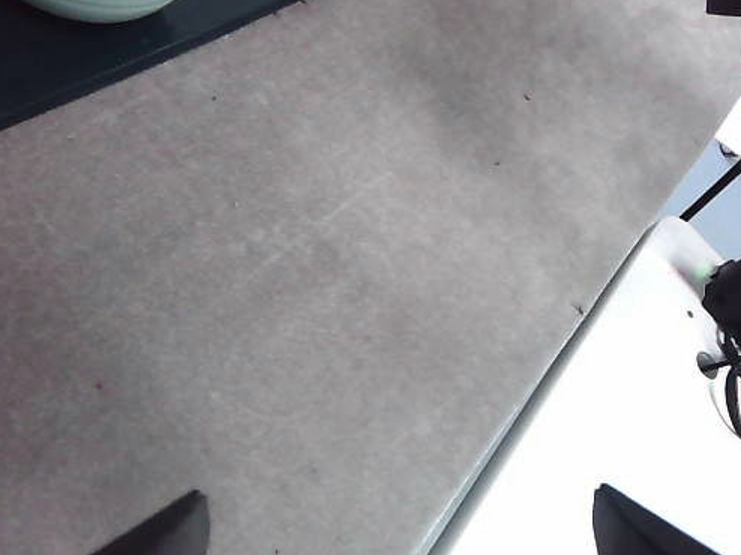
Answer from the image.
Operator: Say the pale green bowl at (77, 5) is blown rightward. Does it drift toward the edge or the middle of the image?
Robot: The middle.
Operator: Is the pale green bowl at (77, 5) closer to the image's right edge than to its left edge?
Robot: No.
